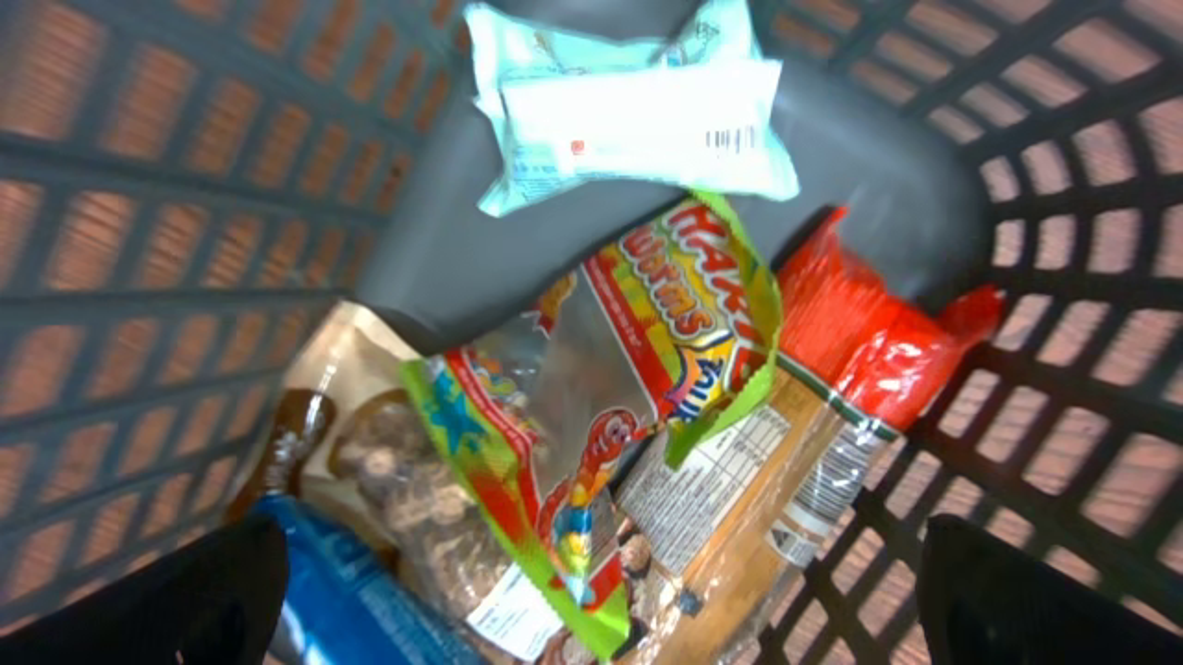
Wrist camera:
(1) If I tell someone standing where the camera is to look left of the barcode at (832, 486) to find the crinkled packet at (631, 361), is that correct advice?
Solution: yes
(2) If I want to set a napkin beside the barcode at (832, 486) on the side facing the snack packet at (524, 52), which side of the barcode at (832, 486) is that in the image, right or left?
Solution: left
